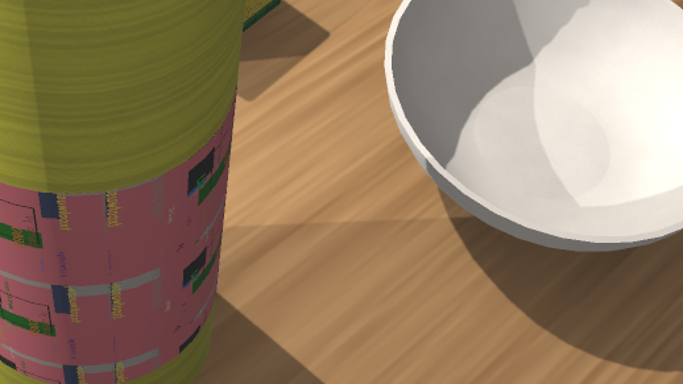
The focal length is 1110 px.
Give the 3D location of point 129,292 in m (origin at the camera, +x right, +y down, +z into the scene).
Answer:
(-0.063, 0.030, 0.337)

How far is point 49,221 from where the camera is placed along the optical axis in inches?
11.78

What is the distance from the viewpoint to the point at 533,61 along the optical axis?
1.798 feet

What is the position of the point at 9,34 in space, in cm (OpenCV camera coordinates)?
(-6.9, -3.3, 24.2)

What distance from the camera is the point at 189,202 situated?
1.047 ft

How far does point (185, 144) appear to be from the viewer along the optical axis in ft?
0.96

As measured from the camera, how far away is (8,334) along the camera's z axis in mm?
361

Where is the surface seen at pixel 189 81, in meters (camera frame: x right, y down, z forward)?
(-0.037, -0.027, 0.274)

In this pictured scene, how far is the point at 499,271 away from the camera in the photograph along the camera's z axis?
48.1cm

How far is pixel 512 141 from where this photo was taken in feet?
1.70

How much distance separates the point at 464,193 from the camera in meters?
0.45

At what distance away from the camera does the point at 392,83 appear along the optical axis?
47.2 centimetres
